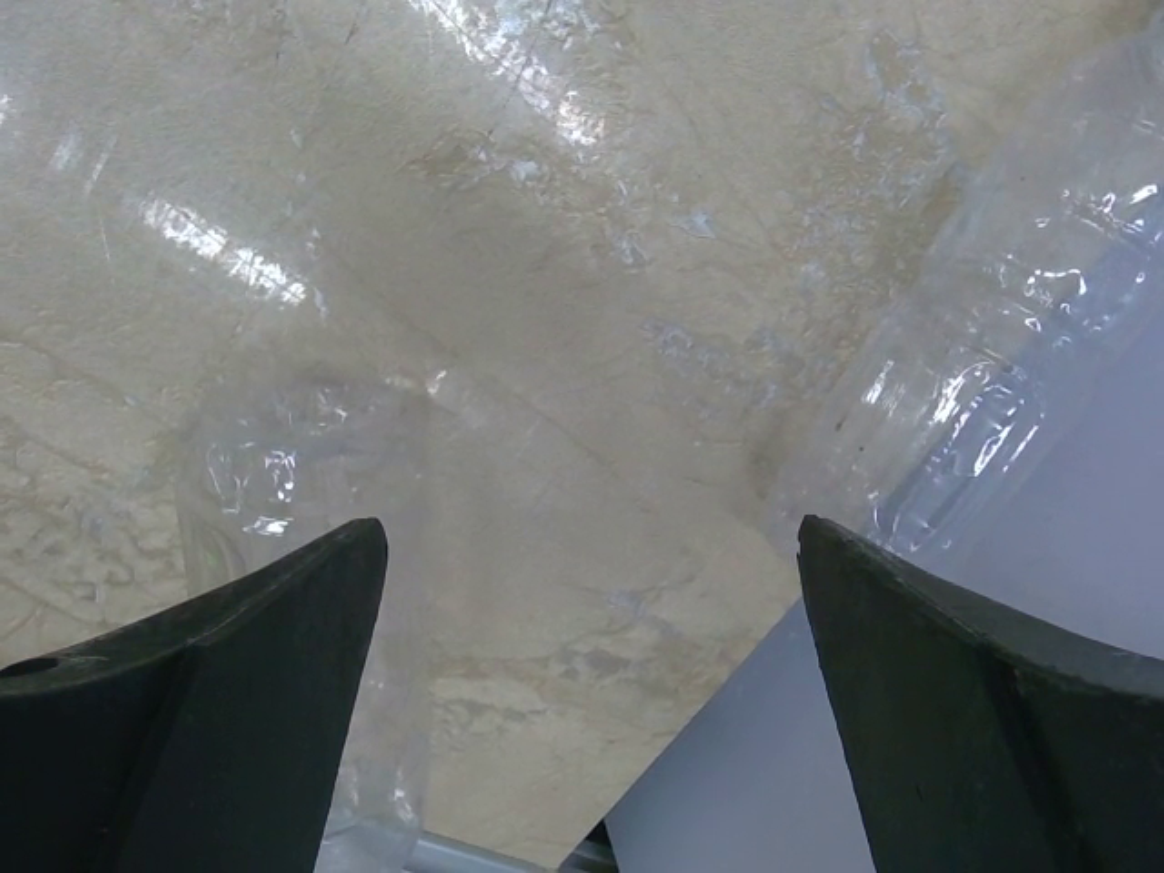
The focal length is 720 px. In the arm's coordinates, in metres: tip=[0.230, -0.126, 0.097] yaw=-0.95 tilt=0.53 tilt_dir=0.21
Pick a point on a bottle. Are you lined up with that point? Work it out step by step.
Bottle: pixel (1041, 282)
Where the gripper would land: (528, 398)
Gap right in the image: about 0.136 m
Gap up in the image: about 0.040 m
Image right, in the arm's axes = (cos(yaw), sin(yaw)) = (cos(-0.95), sin(-0.95)) = (0.582, -0.813)
Image up, in the arm's axes = (-sin(yaw), cos(yaw)) = (0.813, 0.582)
Move = gap right * image right + gap up * image up = 0.136 * (0.582, -0.813) + 0.040 * (0.813, 0.582) = (0.112, -0.087) m
Target = tip + move = (0.230, -0.126) + (0.112, -0.087) = (0.342, -0.213) m
Length of the move = sqrt(0.112^2 + (-0.087)^2) = 0.142 m
Lined up (within 0.02 m)? 0.142 >= 0.02, so no
